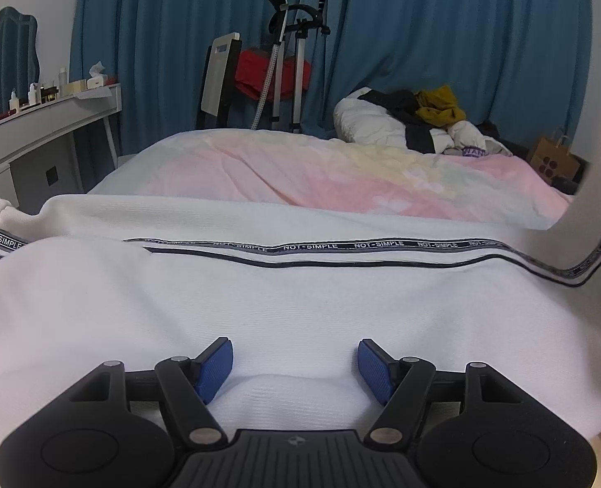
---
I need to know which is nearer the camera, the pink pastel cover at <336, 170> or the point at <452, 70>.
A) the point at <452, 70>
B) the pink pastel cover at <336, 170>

B

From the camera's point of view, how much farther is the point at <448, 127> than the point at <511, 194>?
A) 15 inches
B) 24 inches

B

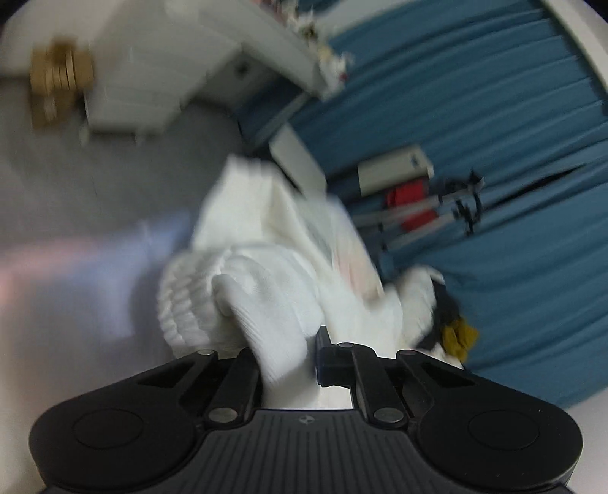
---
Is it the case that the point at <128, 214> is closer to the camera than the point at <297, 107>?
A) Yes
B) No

A

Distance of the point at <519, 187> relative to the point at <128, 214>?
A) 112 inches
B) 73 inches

B

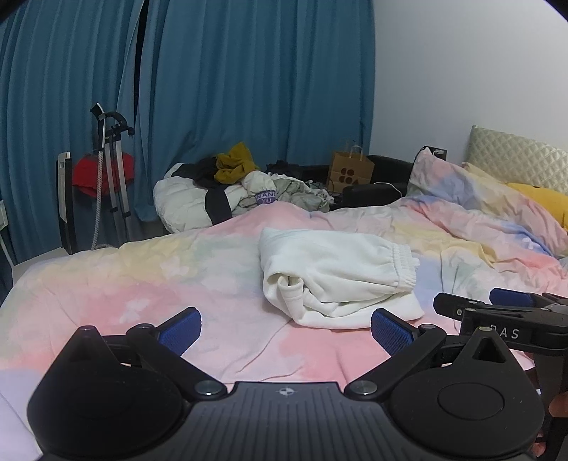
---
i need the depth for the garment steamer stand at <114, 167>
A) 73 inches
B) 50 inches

B

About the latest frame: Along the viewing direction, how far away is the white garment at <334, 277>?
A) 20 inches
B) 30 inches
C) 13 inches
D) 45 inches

A

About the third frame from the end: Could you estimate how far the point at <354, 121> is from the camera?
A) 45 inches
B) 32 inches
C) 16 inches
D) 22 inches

A

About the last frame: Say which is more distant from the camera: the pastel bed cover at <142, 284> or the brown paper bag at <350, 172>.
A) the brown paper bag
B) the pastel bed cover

A

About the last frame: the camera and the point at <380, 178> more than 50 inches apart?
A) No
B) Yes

B

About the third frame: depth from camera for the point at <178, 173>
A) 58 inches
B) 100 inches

A

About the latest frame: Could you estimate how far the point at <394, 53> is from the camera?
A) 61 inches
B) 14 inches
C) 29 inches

A

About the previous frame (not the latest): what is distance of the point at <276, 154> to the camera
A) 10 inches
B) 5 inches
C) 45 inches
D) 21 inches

C

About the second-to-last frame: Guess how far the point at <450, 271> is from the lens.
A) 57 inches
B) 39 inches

A

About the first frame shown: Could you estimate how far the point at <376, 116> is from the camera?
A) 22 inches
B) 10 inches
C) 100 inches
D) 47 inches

D

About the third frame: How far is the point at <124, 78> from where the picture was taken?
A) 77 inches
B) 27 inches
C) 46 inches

C

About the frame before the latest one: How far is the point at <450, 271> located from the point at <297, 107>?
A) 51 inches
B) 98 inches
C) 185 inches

A

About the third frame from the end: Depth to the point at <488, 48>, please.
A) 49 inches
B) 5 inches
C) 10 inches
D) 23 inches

A

